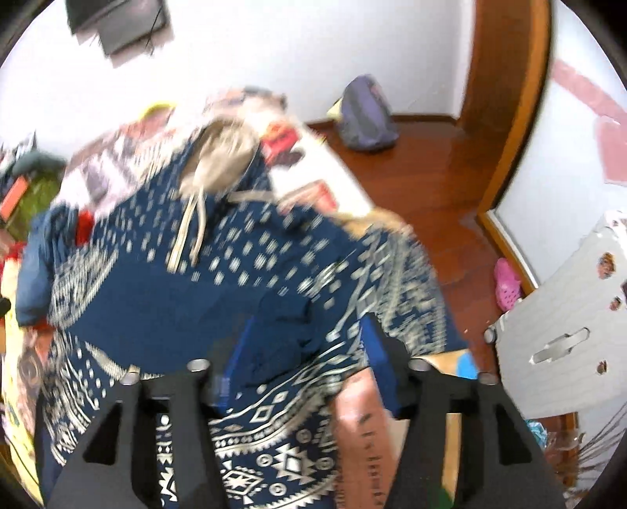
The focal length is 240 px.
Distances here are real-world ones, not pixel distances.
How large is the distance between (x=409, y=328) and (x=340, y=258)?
0.322ft

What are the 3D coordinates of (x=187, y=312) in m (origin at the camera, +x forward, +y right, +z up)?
(0.252, -0.136, -0.061)

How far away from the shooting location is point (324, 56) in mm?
1026

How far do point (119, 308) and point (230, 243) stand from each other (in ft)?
0.573

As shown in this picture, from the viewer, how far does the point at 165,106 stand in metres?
1.022

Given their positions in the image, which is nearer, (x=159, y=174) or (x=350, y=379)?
(x=350, y=379)

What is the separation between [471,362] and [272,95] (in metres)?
0.833

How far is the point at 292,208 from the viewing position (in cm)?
27.9

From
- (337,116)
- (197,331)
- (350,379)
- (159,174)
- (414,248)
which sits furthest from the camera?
(337,116)

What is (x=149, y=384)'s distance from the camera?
2.46 inches

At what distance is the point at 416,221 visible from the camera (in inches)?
37.46

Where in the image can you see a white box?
(568, 333)

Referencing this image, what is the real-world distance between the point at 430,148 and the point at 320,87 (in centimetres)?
77.5

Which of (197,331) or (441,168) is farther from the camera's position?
(441,168)

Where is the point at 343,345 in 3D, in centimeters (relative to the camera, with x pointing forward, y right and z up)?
(20.1, 3.3, -7.6)

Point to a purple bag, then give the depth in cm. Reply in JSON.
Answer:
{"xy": [365, 118], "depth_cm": 115.0}

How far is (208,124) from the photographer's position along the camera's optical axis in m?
0.436

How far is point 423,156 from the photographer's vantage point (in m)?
1.219

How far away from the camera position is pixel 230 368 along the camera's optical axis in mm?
73
